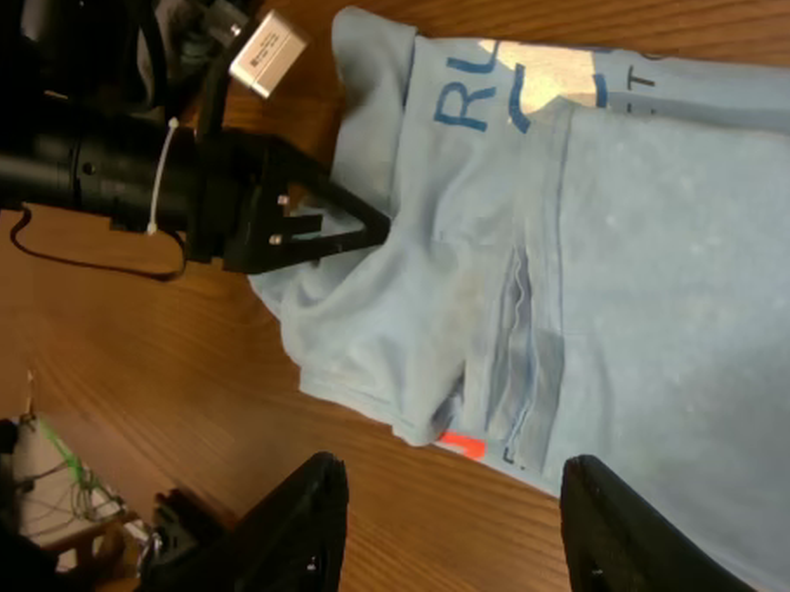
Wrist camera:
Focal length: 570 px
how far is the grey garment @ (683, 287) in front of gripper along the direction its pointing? Around 16.1 cm
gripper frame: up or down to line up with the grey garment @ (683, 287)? Down
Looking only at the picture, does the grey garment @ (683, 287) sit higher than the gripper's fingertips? Yes
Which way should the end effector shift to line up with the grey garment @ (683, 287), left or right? Right
